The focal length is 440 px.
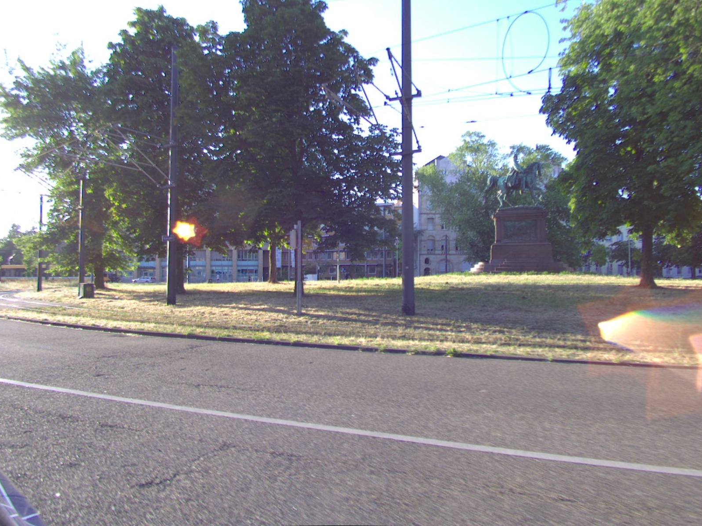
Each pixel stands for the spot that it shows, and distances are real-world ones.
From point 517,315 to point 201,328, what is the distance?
932cm

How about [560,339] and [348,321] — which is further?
[348,321]

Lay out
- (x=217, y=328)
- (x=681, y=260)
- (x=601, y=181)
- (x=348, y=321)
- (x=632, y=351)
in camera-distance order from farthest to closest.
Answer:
(x=681, y=260) → (x=601, y=181) → (x=348, y=321) → (x=217, y=328) → (x=632, y=351)

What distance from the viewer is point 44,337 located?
36.2 ft

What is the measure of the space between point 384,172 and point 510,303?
22.8 ft

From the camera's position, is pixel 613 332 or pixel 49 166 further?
pixel 49 166

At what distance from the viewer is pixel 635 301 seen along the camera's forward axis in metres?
16.7

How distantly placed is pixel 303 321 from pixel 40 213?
28.4 metres

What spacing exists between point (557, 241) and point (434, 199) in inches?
784

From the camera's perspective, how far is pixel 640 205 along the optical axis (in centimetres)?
1893

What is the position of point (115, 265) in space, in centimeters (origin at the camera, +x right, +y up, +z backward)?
(-1613, -18, -2957)

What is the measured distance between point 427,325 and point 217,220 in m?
15.0

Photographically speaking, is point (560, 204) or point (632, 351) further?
point (560, 204)

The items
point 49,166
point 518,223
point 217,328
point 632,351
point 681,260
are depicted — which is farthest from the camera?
point 681,260

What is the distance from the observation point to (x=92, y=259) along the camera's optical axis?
29.8m

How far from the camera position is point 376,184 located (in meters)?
17.3

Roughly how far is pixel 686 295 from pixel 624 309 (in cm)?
640

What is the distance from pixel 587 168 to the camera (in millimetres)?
19690

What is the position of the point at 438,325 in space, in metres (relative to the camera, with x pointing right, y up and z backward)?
(2.48, -1.74, -12.54)

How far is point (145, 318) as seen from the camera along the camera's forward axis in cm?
1540

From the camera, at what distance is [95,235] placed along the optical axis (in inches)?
1184

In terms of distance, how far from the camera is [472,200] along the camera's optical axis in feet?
202

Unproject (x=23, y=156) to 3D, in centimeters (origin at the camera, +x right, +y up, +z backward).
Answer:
(-2171, 687, -2847)
